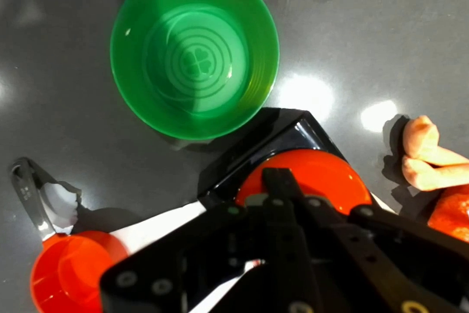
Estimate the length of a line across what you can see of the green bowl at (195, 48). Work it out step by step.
Actual size ≈ 11.7 cm
Edge pixels: (112, 70), (277, 70)
Size in the image = 277 - 112 = 165 px
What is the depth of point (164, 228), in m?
0.301
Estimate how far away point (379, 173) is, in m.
0.295
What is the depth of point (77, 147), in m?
0.284
